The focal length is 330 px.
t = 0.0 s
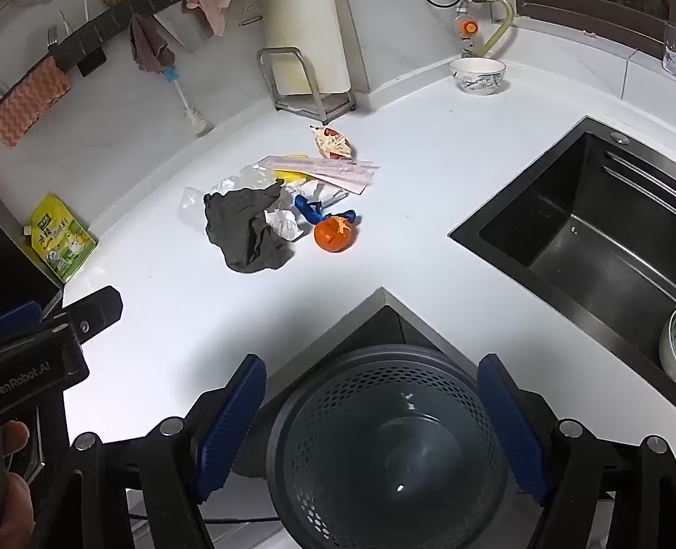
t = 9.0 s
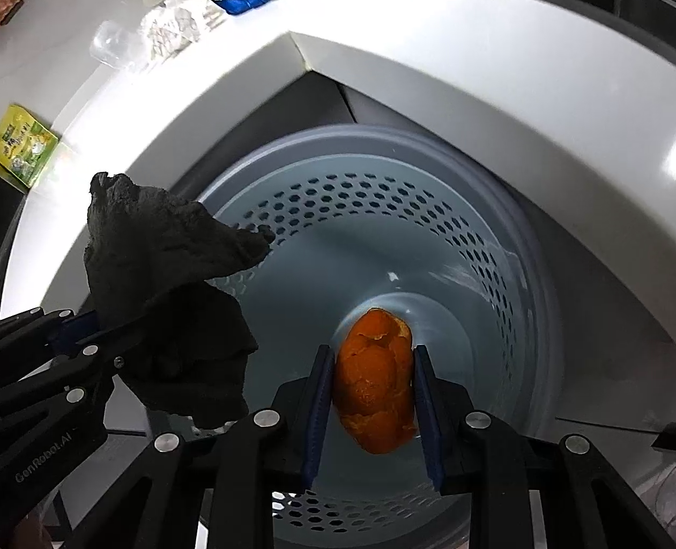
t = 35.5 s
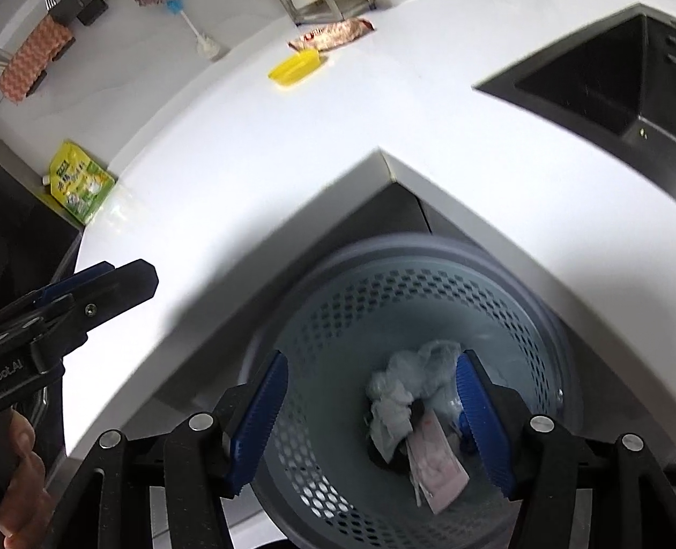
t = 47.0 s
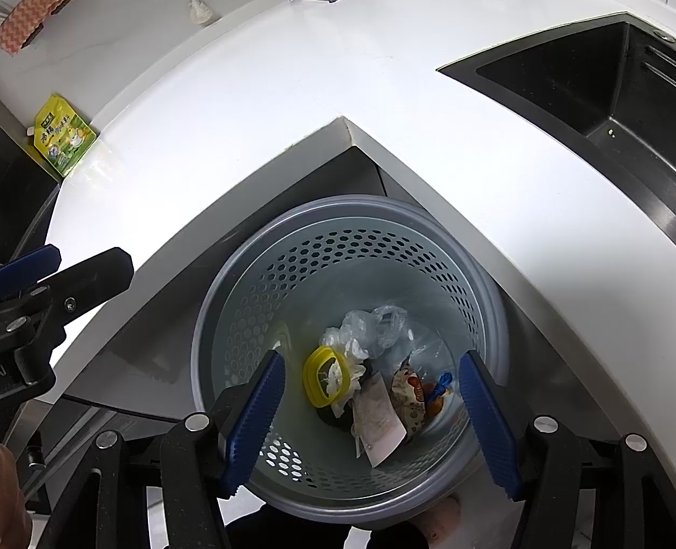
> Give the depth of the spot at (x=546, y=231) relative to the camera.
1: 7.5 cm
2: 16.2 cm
2
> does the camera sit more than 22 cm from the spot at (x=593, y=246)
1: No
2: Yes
1
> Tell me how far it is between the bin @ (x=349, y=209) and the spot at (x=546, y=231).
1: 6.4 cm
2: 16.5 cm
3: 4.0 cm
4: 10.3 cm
2
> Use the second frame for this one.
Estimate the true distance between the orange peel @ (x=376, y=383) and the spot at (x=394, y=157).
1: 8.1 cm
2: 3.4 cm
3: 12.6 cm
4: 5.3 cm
3
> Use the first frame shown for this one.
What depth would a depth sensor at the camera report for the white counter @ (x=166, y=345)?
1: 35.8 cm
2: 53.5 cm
1
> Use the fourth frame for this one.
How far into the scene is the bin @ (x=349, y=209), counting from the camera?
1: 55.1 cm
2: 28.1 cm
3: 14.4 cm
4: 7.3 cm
2
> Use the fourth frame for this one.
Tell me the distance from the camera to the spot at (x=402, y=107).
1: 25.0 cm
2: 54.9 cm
1
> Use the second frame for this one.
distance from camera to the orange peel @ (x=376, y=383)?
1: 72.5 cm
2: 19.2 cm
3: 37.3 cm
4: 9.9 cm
4
